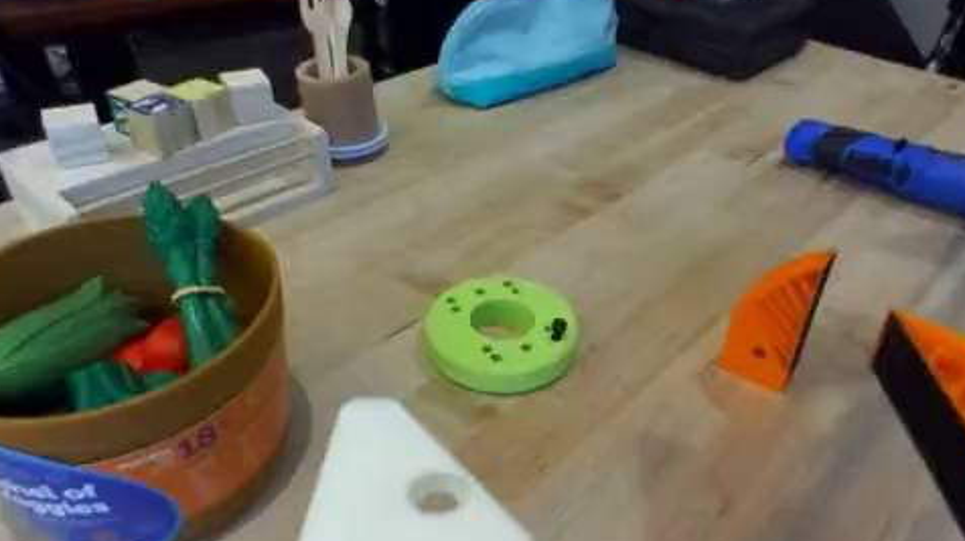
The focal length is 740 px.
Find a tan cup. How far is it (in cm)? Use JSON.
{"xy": [339, 106], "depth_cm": 58.2}
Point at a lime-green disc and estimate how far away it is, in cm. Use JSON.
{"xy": [501, 331], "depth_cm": 44.3}
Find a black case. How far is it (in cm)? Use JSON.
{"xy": [730, 37], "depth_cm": 77.3}
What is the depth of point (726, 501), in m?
0.356
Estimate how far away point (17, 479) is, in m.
0.267
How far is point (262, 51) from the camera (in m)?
2.611
